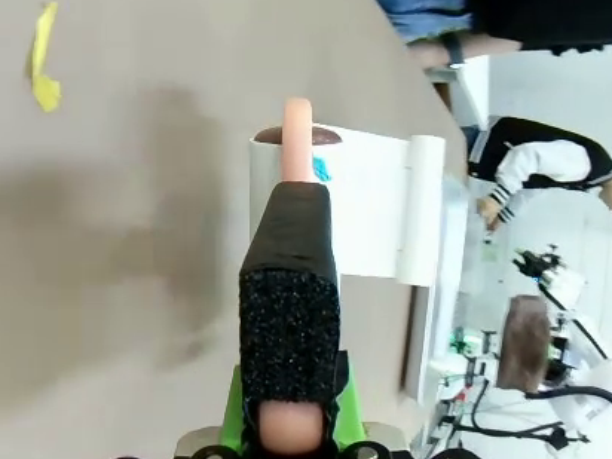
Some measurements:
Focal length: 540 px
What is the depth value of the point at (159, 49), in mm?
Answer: 230 mm.
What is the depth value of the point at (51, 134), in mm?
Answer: 181 mm.
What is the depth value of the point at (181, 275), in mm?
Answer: 264 mm.
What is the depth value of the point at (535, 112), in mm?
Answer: 3595 mm.
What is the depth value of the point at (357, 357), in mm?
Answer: 550 mm.
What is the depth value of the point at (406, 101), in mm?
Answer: 642 mm.
